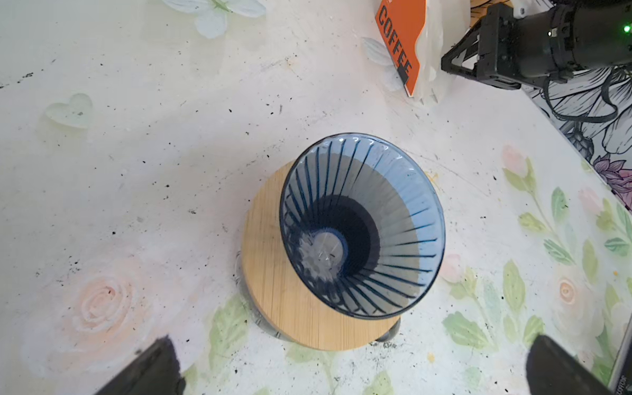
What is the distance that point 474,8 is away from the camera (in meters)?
0.572

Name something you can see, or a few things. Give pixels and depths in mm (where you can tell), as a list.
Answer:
- round wooden collar (278,291): 220 mm
- blue ribbed see-through cone dripper (363,224)

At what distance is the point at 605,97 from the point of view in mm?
492

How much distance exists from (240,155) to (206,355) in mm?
162

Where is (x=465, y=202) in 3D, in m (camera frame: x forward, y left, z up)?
(0.411, -0.180, -0.004)

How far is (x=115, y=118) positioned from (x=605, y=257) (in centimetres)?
59.0

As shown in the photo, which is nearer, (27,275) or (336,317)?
(336,317)

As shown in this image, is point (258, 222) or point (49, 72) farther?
point (49, 72)

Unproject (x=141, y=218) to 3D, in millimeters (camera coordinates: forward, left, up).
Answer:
(318, 142, -14)

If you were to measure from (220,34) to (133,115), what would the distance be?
12.7 cm

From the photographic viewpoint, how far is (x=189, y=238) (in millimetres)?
322

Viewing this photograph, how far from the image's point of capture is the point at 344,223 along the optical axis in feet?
0.837

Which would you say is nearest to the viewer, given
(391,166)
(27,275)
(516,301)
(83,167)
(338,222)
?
(391,166)

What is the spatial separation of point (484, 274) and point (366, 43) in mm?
303

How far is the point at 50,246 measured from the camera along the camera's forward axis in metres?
0.296

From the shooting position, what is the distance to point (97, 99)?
0.339m

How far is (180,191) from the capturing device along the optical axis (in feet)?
1.091

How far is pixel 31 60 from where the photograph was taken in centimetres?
33.6
